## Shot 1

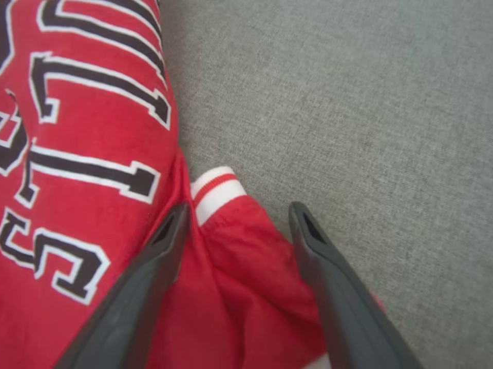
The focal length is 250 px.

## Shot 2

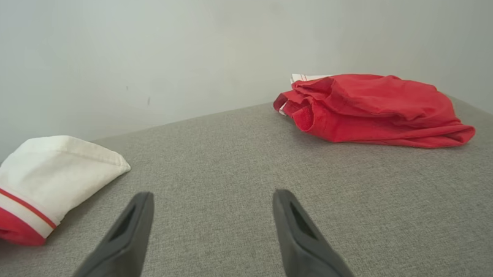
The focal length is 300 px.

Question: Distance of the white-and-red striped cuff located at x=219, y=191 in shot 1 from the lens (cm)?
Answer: 9.4cm

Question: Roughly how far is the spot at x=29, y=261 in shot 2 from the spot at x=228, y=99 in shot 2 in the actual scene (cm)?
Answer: 45.6cm

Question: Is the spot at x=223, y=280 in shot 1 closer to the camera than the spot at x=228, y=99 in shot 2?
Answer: Yes

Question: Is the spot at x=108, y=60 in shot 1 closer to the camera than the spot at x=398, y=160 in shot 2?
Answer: Yes

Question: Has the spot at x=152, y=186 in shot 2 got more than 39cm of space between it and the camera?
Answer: No

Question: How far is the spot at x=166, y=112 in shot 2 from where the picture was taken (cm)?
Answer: 60.4cm

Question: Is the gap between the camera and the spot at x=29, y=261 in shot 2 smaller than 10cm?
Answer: No

